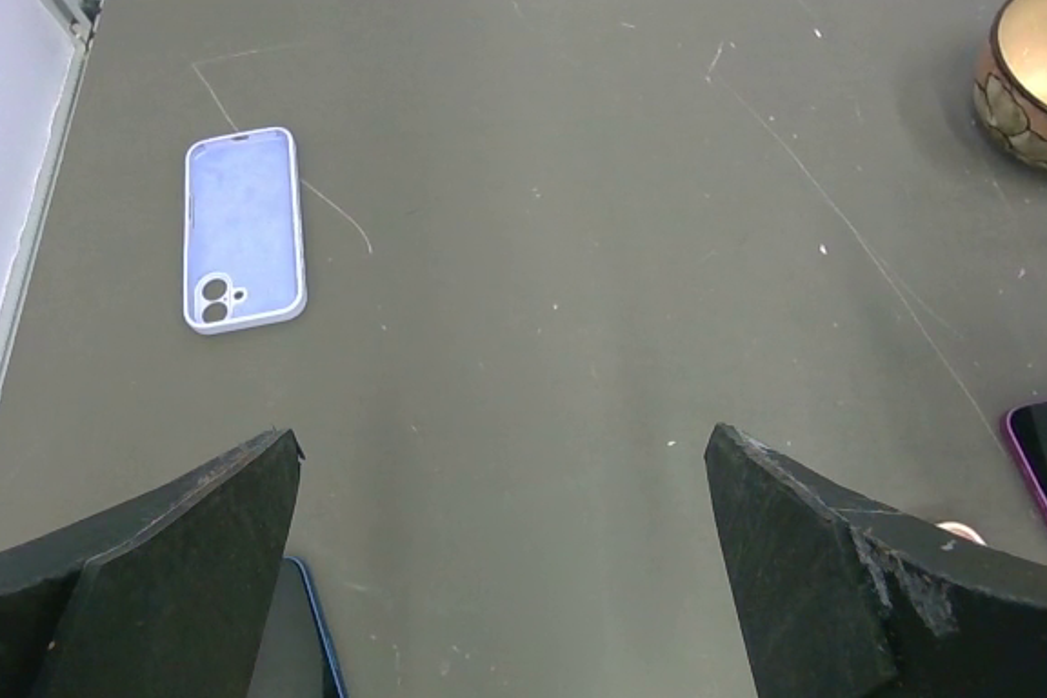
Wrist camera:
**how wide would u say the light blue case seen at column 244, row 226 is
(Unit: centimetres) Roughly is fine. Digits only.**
8

